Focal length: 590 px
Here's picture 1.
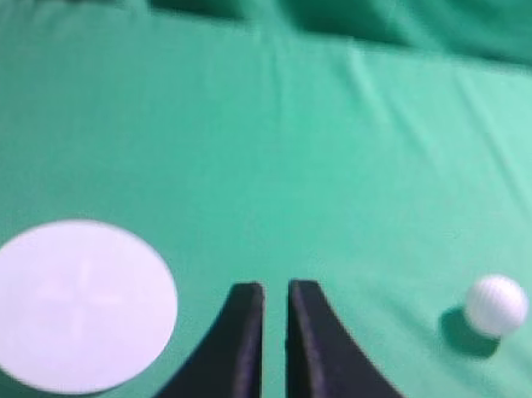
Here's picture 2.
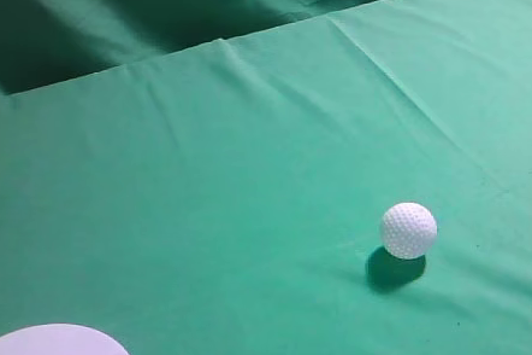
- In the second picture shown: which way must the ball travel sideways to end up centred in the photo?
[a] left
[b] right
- a
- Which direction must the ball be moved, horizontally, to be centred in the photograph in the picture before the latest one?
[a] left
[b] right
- a
